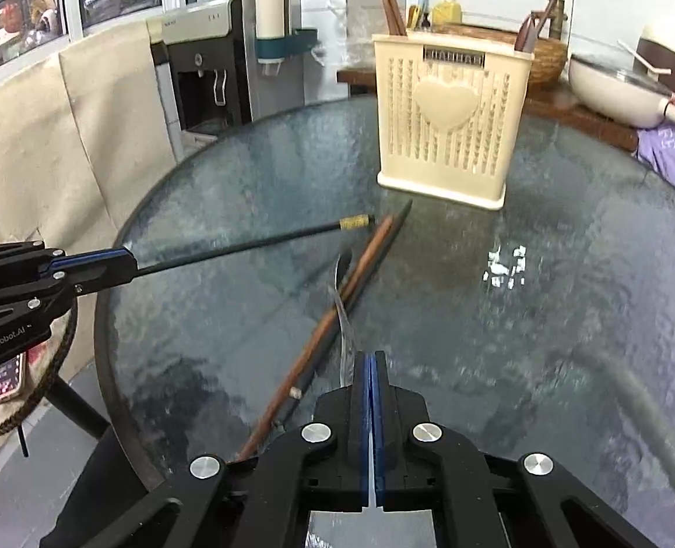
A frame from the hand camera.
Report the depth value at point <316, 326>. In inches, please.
approximately 9 inches
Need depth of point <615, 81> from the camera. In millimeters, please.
approximately 512 millimeters
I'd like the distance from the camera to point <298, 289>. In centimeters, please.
approximately 27 centimeters
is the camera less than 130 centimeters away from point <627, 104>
yes
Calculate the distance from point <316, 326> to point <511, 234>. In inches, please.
approximately 8 inches
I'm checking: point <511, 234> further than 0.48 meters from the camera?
no
